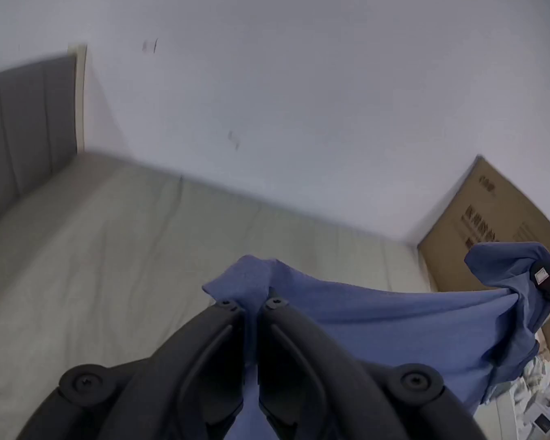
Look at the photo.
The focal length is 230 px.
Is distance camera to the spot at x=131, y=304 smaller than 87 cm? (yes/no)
Yes.
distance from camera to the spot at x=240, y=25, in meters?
0.466 m.
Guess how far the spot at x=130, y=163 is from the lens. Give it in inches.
27.6 in.
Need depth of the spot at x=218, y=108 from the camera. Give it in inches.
24.2 in.
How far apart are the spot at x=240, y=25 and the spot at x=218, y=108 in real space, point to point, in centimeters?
25.4 cm.
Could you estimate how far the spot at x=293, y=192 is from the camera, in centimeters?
80.3 cm.
